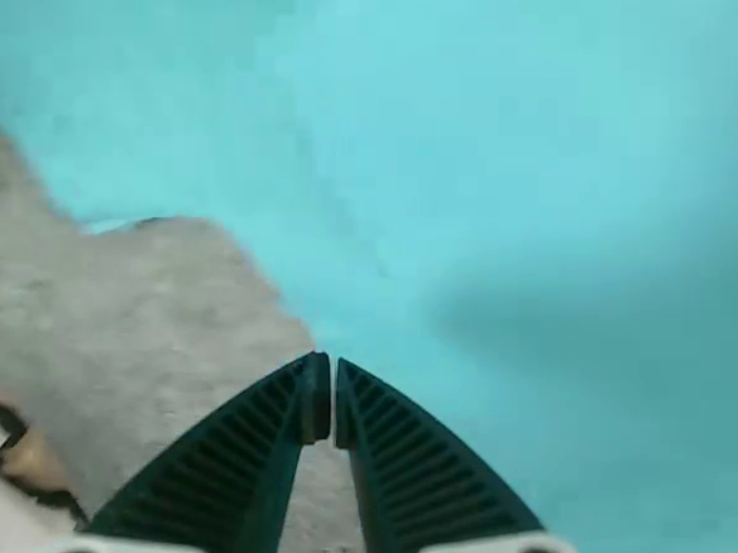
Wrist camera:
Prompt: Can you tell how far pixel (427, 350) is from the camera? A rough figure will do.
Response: 195 mm

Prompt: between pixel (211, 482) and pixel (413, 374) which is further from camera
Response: pixel (413, 374)

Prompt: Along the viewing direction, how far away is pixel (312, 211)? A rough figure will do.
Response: 172 mm

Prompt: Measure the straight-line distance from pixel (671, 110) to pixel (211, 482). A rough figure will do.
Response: 143 mm

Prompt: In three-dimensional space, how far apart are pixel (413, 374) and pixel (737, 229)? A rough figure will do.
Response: 107 mm

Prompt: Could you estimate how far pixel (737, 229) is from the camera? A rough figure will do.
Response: 168 mm

